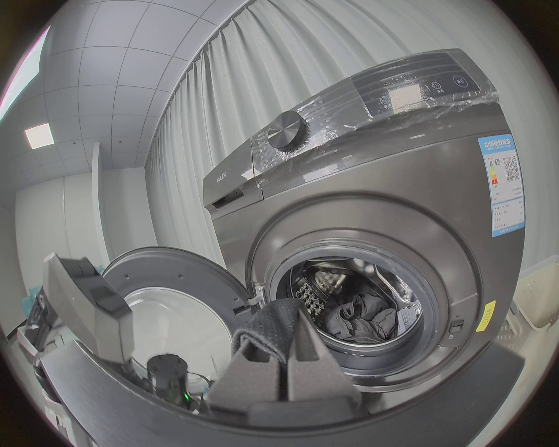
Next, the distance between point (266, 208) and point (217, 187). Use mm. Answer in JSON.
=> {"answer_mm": 154}
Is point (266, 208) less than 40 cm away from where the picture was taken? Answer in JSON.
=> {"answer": true}
